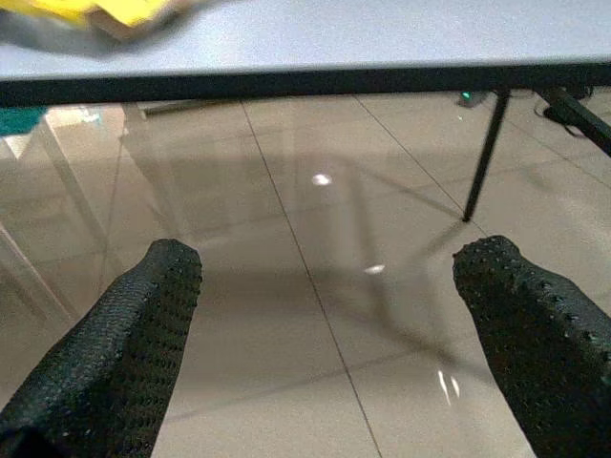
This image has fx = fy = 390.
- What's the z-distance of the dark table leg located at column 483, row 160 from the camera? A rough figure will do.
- It's about 98 cm away.
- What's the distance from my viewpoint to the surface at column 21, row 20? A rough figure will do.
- The camera is 33 cm from the surface at column 21, row 20.
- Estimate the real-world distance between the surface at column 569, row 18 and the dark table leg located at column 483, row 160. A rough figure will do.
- About 69 cm apart.
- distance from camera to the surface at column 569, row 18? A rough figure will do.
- It's roughly 33 cm from the lens.
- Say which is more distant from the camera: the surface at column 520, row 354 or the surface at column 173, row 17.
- The surface at column 173, row 17 is more distant.
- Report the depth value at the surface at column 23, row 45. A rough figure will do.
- I'd say 32 cm.
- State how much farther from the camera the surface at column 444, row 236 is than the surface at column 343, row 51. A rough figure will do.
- I'd say 81 cm.
